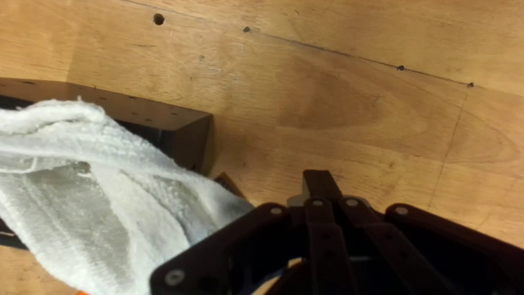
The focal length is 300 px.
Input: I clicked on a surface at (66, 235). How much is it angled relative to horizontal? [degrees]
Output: 48
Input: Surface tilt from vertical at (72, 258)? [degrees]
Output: 54
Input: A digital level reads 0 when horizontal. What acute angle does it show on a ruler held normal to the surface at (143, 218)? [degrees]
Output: 81
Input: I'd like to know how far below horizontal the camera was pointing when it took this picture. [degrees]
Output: 80
